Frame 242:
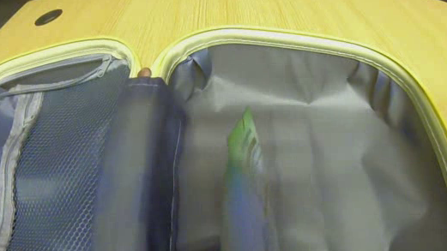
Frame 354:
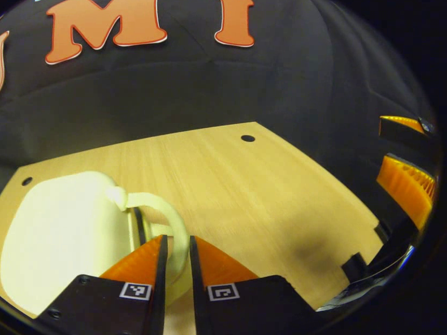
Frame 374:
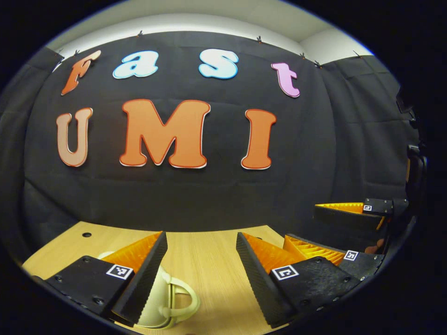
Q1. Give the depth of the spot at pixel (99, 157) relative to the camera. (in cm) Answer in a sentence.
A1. The camera's distance to the spot at pixel (99, 157) comes out to 50 cm.

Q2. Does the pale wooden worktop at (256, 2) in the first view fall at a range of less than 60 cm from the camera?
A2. yes

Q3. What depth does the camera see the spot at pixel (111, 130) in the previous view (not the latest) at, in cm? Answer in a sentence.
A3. Looking through the camera, the spot at pixel (111, 130) in the previous view (not the latest) is about 52 cm away.

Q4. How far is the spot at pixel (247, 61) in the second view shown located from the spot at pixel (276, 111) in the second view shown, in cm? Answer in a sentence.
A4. From the spot at pixel (247, 61) in the second view shown to the spot at pixel (276, 111) in the second view shown it is 28 cm.

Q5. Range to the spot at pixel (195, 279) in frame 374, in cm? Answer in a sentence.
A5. The distance from the camera to the spot at pixel (195, 279) in frame 374 is 37 cm.

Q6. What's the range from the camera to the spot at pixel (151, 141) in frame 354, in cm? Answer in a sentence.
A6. The z-distance from the camera to the spot at pixel (151, 141) in frame 354 is 63 cm.

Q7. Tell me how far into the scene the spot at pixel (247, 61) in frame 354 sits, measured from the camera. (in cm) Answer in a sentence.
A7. The spot at pixel (247, 61) in frame 354 has a depth from the camera of 54 cm.

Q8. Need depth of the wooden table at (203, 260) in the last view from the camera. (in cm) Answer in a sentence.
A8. The camera sees the wooden table at (203, 260) in the last view at a depth of 49 cm.

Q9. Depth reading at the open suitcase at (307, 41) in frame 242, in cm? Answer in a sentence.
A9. Looking through the camera, the open suitcase at (307, 41) in frame 242 is about 23 cm away.

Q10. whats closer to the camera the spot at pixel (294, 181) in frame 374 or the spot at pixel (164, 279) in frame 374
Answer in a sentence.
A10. Between the spot at pixel (294, 181) in frame 374 and the spot at pixel (164, 279) in frame 374, the one that comes first in depth is the spot at pixel (164, 279) in frame 374.

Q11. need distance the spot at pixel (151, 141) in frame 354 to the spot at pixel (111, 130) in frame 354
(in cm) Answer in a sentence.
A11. Between the spot at pixel (151, 141) in frame 354 and the spot at pixel (111, 130) in frame 354, the distance is 16 cm.

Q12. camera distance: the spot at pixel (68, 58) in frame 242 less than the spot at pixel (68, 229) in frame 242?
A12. no

